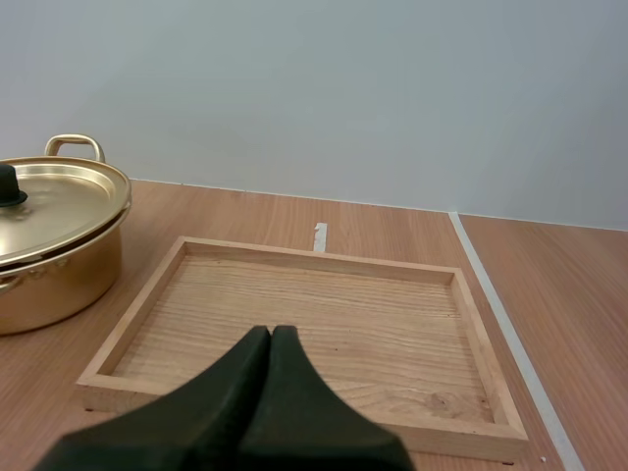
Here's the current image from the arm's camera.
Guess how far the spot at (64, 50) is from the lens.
39.9 centimeters
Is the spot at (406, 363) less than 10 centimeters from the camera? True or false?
false
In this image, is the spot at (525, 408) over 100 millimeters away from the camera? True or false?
true
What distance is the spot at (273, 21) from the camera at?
37.1 centimeters
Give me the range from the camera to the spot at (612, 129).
41.2 centimeters
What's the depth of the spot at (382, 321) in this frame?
30.3 centimeters
